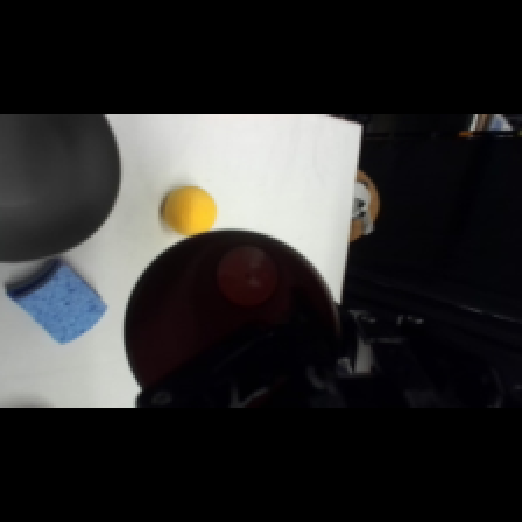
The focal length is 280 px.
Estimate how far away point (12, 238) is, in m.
0.259
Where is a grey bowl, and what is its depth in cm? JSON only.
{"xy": [61, 175], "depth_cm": 29.1}
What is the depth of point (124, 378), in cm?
39.2
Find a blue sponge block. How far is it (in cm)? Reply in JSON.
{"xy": [57, 297], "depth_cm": 27.9}
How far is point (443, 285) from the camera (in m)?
1.185
